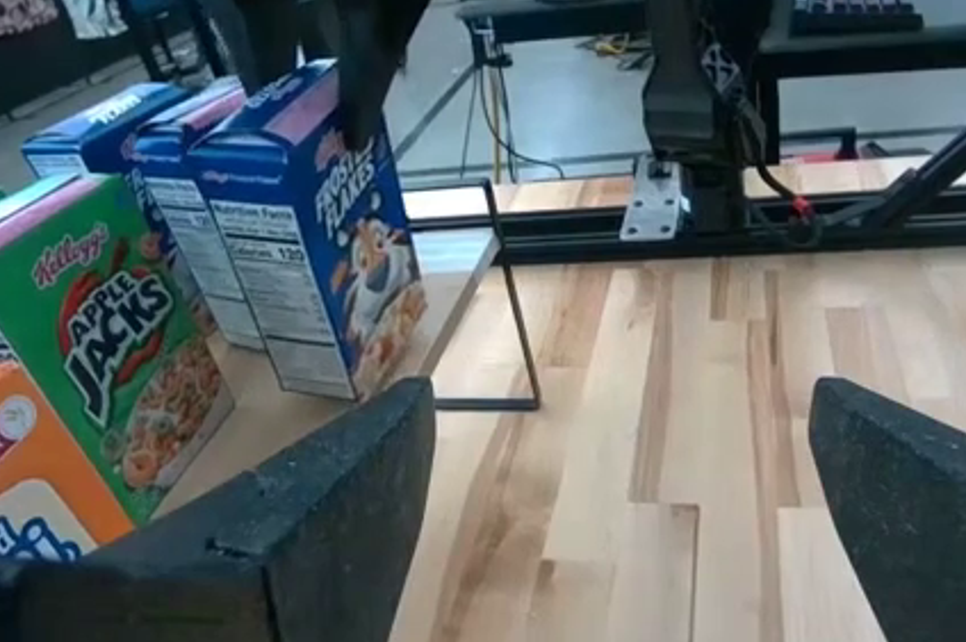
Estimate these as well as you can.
Checking alignment with the blue cardboard cereal box located at x=87, y=144: does the arm go left or right?
left

Would you need to slide right to line up with the green cereal box located at x=37, y=287?
no

From where this photo was taken, how far away is the green cereal box located at x=37, y=287 (mm)?
about 249 millimetres

